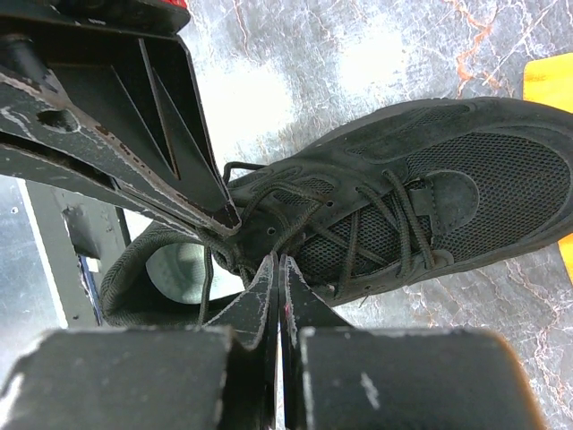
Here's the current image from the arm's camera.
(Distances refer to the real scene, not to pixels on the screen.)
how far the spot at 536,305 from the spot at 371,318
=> 4.1 inches.
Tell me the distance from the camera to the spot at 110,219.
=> 13.3 inches.
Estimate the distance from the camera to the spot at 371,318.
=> 10.1 inches.
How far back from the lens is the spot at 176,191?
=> 5.0 inches.
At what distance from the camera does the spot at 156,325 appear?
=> 7.7 inches.
